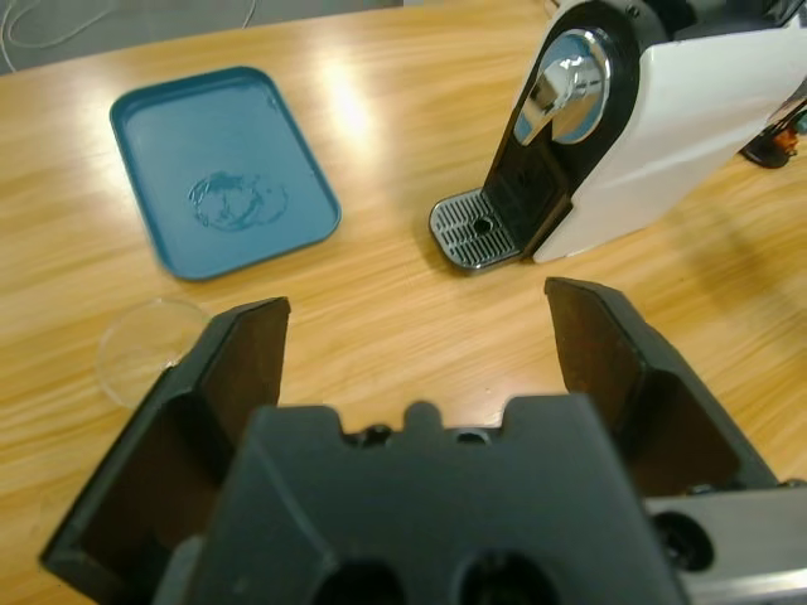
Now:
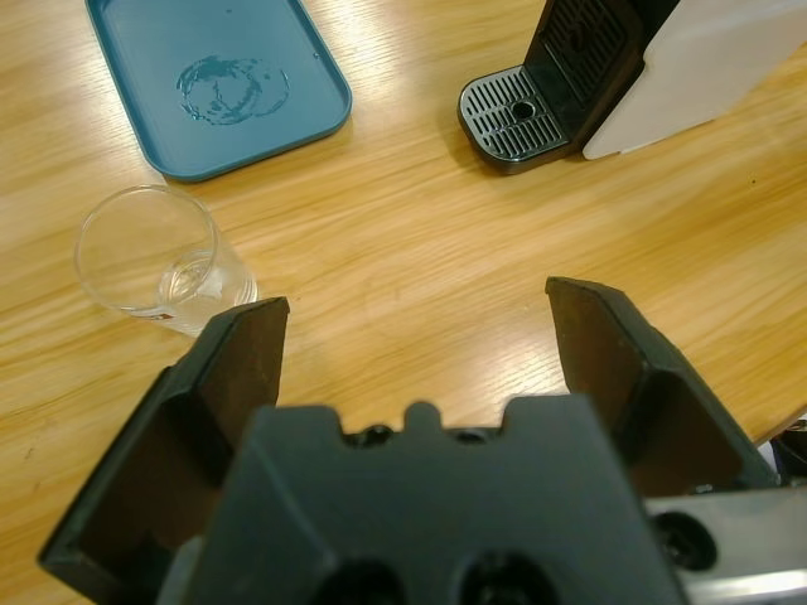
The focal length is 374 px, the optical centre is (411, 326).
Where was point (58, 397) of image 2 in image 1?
[62, 477]
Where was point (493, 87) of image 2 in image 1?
[458, 206]
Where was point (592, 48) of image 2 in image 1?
[533, 187]
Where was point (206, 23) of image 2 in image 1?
[217, 143]
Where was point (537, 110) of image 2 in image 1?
[494, 225]
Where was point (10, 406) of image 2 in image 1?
[17, 484]
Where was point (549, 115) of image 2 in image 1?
[504, 229]
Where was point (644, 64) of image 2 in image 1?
[574, 204]
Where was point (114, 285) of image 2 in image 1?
[122, 373]
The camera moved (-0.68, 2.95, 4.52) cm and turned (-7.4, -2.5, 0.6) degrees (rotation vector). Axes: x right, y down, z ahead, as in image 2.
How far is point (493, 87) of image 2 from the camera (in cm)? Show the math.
In image 1: (458, 206)
Lens distortion: small
Without the rotation = (458, 206) rotated by (7.4, 2.5, -0.6) degrees = (476, 148)
Shift in y = 148 - 87 = 61 px
Pixels from centre = 148 - 326 = -178 px
Depth = (focal length · move down - pixels from centre · move ahead) / shift = (374 · 2.95 - (-178) · 4.52) / 61 = (1103.3 - (-804.56)) / 61 = 1907.86 / 61 = 31.3 cm
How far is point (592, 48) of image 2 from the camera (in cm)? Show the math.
In image 1: (533, 187)
Lens distortion: small
Without the rotation = (533, 187) rotated by (7.4, 2.5, -0.6) degrees = (558, 125)
Shift in y = 125 - 48 = 77 px
Pixels from centre = 125 - 326 = -201 px
Depth = (focal length · move down - pixels from centre · move ahead) / shift = (374 · 2.95 - (-201) · 4.52) / 77 = (1103.3 - (-908.52)) / 77 = 2011.82 / 77 = 26.1 cm
